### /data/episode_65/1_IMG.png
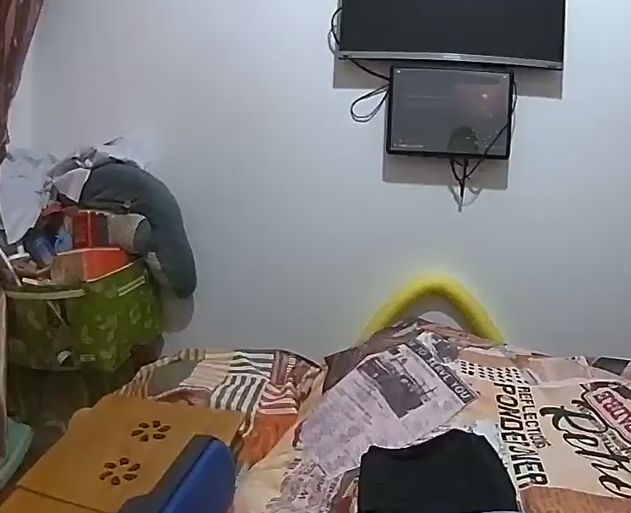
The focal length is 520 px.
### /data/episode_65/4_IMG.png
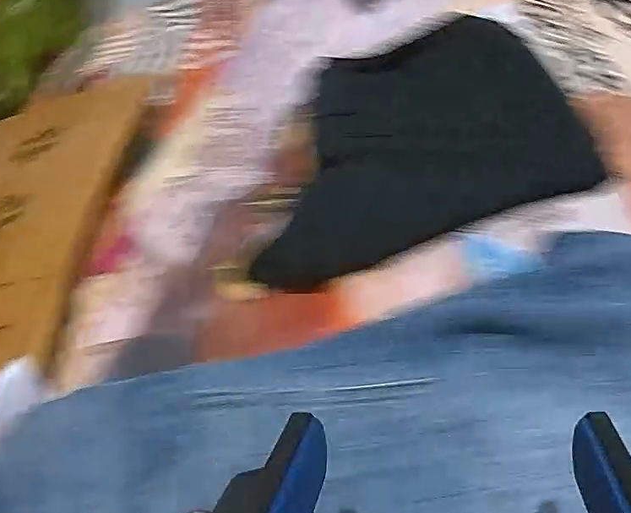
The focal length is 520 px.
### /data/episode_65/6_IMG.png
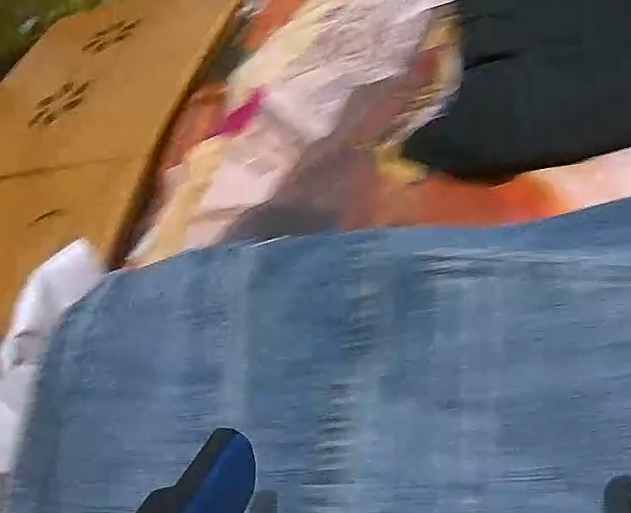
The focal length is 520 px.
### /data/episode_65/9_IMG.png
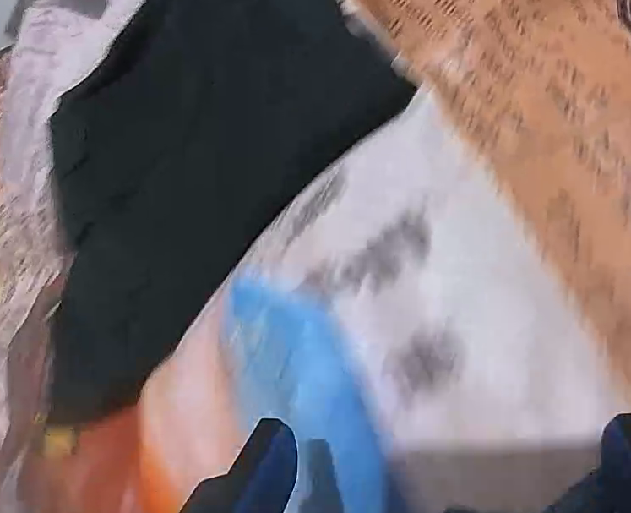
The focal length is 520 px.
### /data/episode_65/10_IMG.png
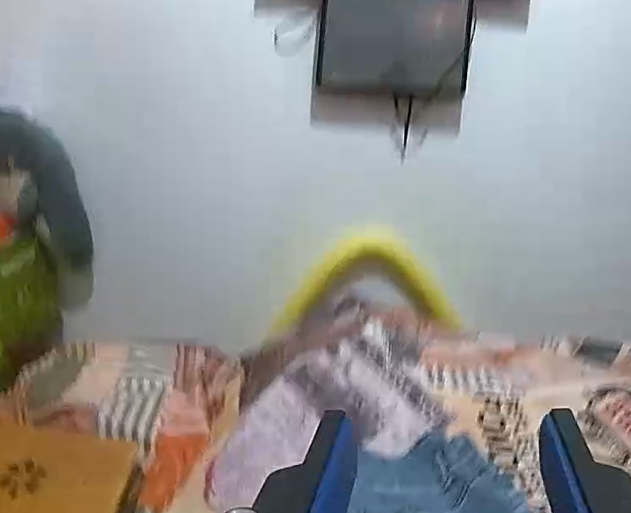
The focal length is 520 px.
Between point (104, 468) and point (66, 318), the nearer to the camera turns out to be point (104, 468).
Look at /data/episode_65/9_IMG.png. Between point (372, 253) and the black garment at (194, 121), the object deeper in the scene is the black garment at (194, 121).
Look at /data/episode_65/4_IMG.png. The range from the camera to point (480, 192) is 31 cm.
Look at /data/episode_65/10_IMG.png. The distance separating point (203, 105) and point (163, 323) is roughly 68 cm.
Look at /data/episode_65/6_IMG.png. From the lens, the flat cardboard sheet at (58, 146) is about 46 cm away.
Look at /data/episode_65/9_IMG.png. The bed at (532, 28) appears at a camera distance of 18 cm.
